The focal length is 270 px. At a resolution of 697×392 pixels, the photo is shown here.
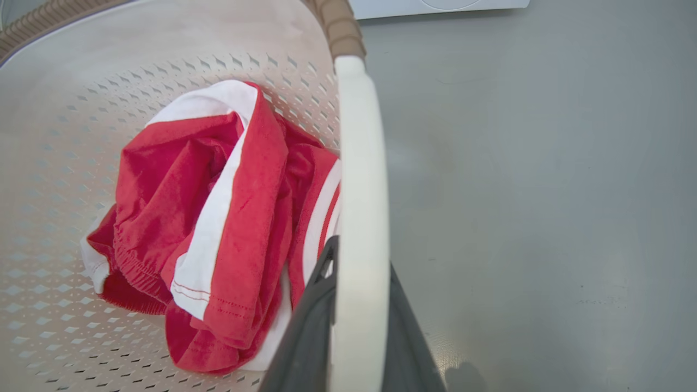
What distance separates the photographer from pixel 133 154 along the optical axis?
0.20 m

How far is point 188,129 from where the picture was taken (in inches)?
7.85

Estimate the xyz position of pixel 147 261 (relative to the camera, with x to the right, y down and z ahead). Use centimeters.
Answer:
(-14.3, 3.2, 18.8)

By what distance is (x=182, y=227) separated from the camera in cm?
19.0

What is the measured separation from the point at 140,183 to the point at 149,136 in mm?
36

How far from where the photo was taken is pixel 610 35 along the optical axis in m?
0.30

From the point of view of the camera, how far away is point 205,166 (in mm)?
203

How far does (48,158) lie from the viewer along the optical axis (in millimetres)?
214

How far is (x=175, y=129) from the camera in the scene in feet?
0.66

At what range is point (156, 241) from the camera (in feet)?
0.62

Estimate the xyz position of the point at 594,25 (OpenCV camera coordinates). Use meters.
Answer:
(0.298, -0.232, 0.306)

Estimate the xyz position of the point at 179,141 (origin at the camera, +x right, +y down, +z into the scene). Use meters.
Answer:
(-0.128, -0.057, 0.201)

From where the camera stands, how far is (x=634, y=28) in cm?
29.6
